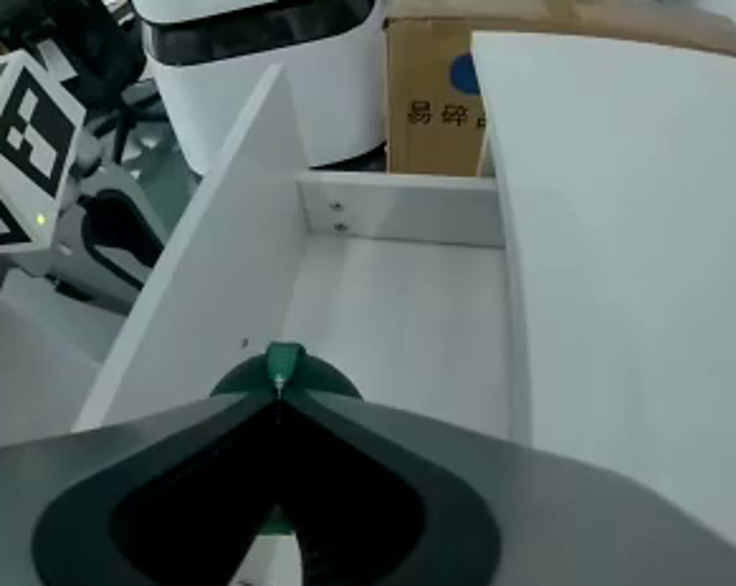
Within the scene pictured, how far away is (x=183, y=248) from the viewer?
6.68 inches

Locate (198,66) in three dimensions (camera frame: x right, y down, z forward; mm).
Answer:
(-336, -456, 633)

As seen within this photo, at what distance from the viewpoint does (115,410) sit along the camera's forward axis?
5.32 inches

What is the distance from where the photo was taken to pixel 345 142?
863mm

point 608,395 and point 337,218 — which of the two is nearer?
point 608,395

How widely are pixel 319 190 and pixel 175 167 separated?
1.238m

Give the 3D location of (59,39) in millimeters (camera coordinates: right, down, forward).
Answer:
(-929, -750, 751)

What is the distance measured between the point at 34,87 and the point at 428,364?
339 mm

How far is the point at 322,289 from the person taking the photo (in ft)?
1.231

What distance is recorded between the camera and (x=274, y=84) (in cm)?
24.9

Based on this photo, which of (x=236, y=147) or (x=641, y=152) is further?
(x=236, y=147)

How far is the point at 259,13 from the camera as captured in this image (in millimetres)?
569

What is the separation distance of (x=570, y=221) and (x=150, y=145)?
5.593 feet

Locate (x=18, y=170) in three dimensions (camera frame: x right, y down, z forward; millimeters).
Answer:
(-152, -48, 118)

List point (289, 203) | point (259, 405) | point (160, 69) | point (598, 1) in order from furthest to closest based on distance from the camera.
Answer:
point (160, 69) → point (598, 1) → point (289, 203) → point (259, 405)

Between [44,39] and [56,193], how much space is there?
123.1 centimetres

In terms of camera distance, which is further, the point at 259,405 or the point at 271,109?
the point at 271,109

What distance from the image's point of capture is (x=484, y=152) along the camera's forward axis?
1.045 ft

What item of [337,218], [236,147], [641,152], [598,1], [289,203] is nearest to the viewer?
[641,152]

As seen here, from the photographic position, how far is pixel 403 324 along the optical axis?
35.6 centimetres

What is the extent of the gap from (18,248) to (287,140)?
0.716 ft

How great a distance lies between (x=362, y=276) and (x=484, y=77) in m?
0.220

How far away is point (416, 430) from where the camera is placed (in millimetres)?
92
